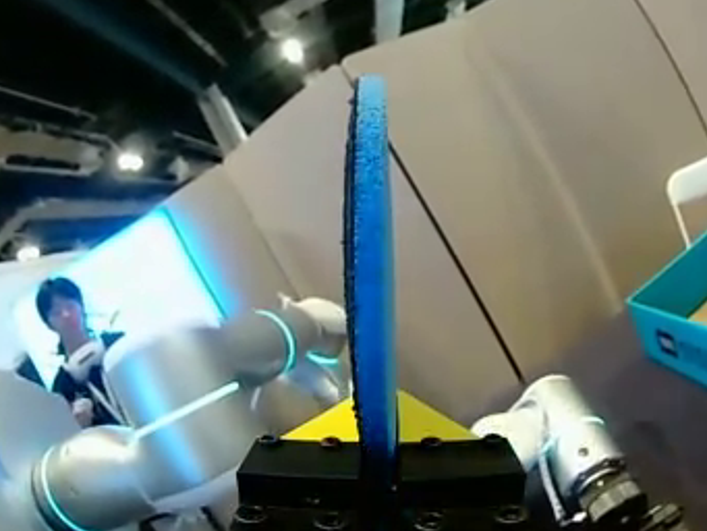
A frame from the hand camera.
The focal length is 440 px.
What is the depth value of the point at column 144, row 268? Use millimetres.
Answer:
1933 millimetres
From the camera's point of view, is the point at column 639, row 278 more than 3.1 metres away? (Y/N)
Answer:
N
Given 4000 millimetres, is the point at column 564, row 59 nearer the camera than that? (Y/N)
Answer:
Y
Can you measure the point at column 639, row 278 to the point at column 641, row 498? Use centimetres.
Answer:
182.6 centimetres
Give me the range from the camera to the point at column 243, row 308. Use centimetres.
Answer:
206.7 centimetres
